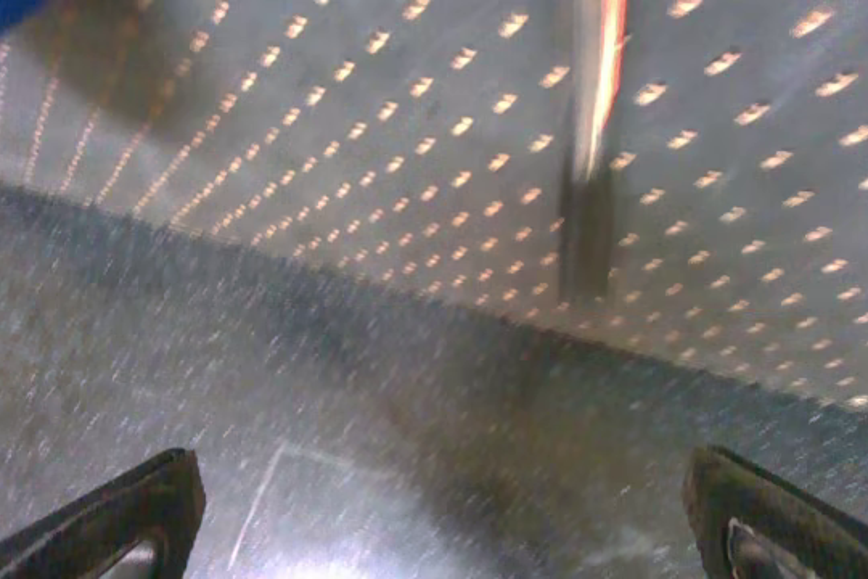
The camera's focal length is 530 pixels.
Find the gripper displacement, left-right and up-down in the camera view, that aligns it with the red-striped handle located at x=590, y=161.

right by 1.7 inches, up by 1.3 inches

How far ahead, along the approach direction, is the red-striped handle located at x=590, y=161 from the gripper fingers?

3.4 inches

